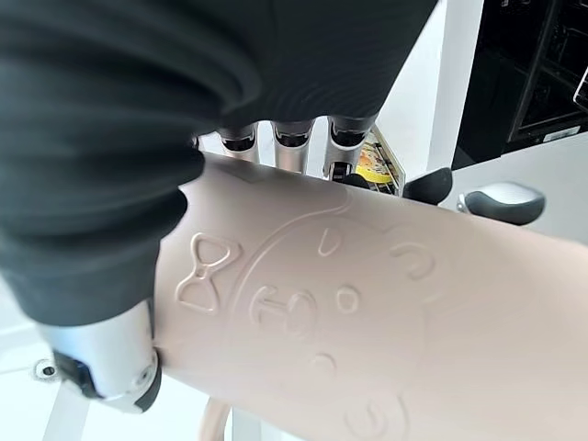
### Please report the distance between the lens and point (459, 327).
7 cm

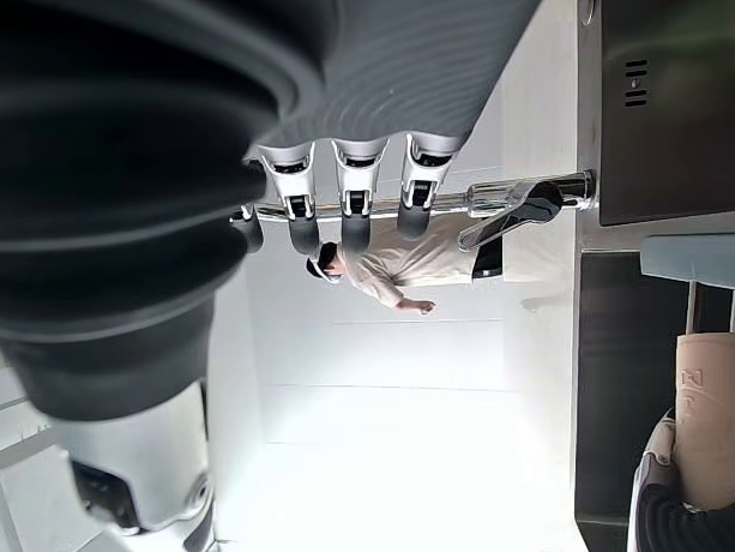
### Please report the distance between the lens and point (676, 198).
41 cm

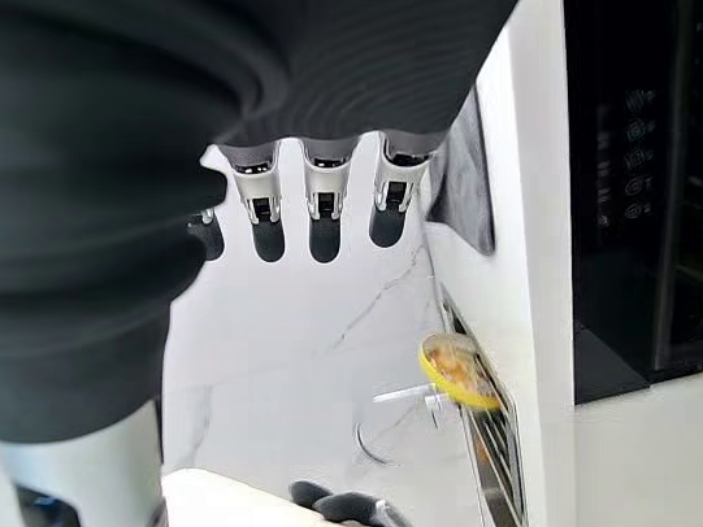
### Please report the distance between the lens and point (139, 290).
6 cm

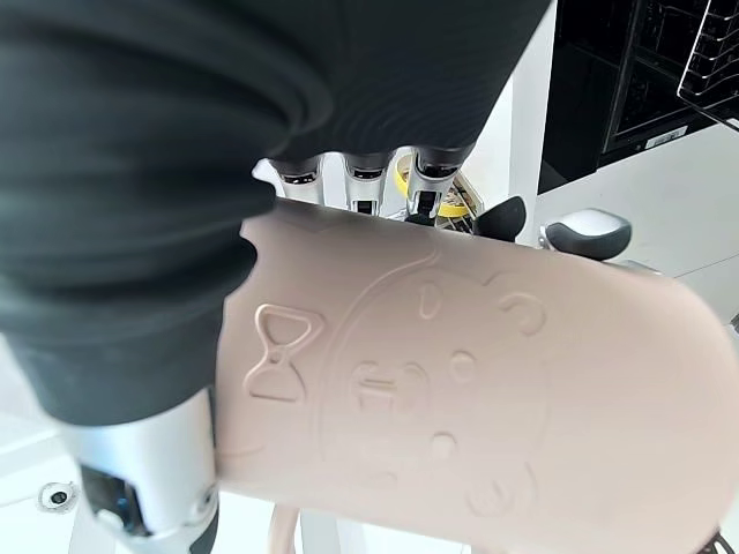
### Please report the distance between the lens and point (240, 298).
9 cm

